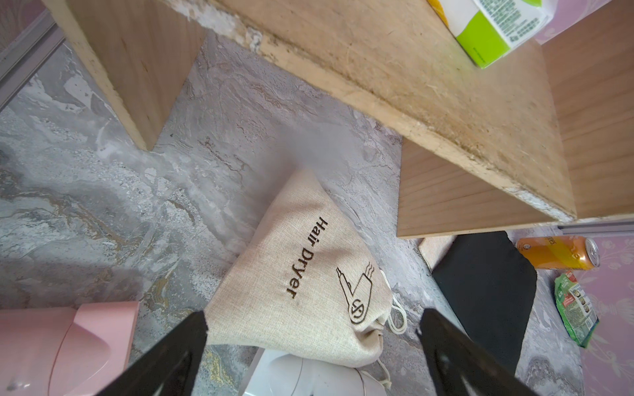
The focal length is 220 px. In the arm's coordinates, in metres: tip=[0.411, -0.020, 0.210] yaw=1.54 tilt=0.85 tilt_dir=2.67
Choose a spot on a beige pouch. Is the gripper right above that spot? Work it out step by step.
Beige pouch: pixel (308, 274)
Where the gripper would land: (254, 288)
Gap right in the picture ≈ 0.052 m
Gap up in the picture ≈ 0.011 m
Picture right, in the arm's axes = (cos(yaw), sin(yaw)) = (cos(1.54), sin(1.54)) = (0.031, 1.000)
Picture up, in the arm's axes = (-sin(yaw), cos(yaw)) = (-1.000, 0.031)
Move = gap right × picture right + gap up × picture up = 0.052 × (0.031, 1.000) + 0.011 × (-1.000, 0.031) = (-0.009, 0.052) m
New position = tip + move = (0.411, -0.020) + (-0.009, 0.052) = (0.402, 0.032) m
Length of the move = √((-0.009)² + 0.052²) = 0.053 m
Lined up (within 0.02 m)? 0.053 ≥ 0.02, so no
